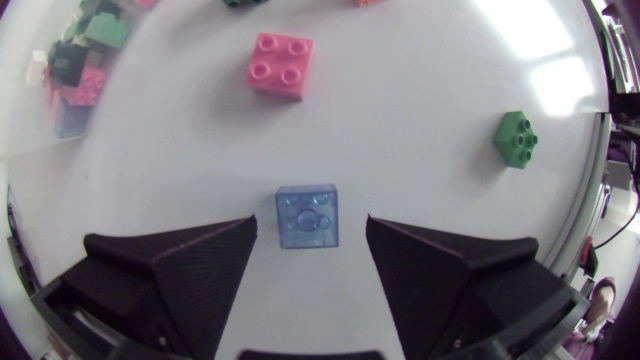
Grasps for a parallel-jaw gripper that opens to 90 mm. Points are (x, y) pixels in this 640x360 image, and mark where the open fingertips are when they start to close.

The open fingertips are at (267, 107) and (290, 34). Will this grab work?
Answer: Yes

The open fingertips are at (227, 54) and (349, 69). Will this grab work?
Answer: Yes

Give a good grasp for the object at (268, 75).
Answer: [[240, 63], [328, 78]]

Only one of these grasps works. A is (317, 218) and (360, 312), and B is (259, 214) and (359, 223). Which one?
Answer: B

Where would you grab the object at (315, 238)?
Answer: [[264, 209], [350, 207]]

